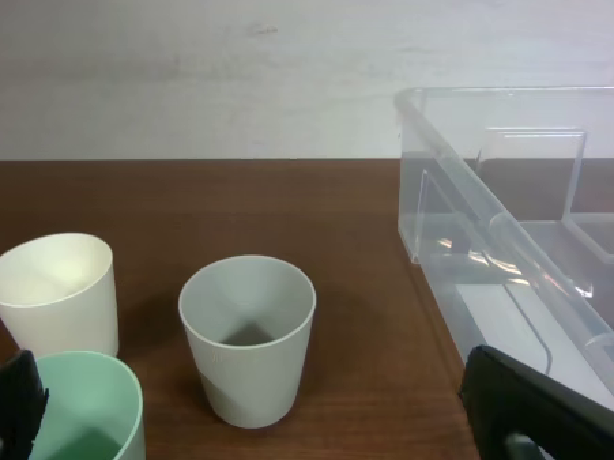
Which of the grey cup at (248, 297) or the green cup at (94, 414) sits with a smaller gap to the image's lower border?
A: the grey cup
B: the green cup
B

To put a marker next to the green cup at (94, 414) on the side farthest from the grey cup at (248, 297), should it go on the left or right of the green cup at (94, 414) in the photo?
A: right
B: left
B

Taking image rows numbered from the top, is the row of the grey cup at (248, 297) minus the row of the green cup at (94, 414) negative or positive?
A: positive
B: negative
B

